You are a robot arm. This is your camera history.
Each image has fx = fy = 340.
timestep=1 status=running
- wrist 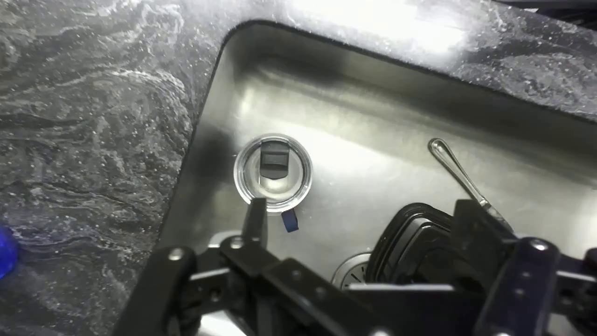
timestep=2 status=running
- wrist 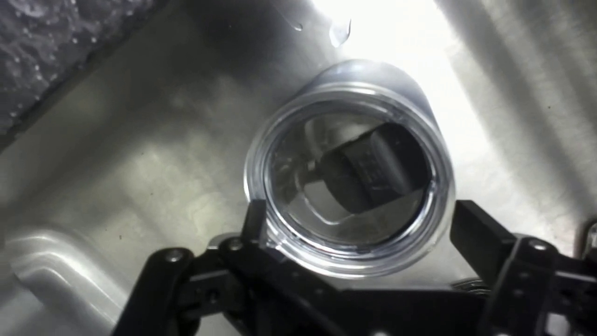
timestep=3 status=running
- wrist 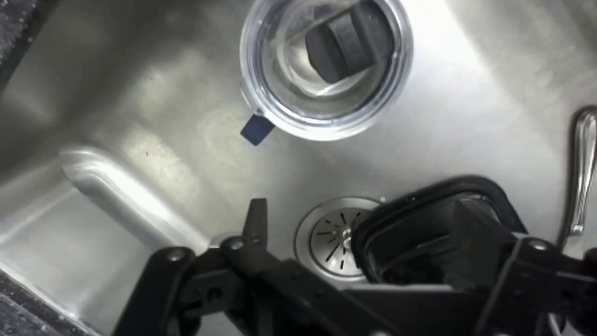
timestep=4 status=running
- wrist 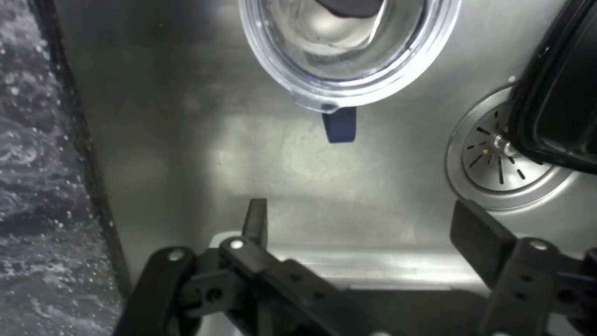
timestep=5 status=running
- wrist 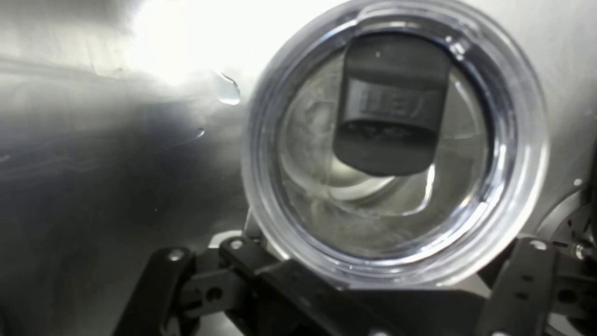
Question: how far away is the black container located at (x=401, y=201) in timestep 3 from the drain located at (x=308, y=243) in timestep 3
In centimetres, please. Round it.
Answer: 10 cm

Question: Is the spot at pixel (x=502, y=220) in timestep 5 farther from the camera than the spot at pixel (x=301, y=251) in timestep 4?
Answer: no

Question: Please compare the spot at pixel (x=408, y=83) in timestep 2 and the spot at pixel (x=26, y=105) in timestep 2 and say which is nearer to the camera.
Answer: the spot at pixel (x=26, y=105) in timestep 2

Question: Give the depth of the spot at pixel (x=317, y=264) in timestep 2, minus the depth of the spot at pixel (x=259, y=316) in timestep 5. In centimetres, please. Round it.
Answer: 8 cm

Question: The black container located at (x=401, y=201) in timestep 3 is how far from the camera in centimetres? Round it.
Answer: 32 cm

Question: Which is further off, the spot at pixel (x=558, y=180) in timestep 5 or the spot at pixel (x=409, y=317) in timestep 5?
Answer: the spot at pixel (x=558, y=180) in timestep 5

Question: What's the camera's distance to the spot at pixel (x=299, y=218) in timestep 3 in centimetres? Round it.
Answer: 34 cm

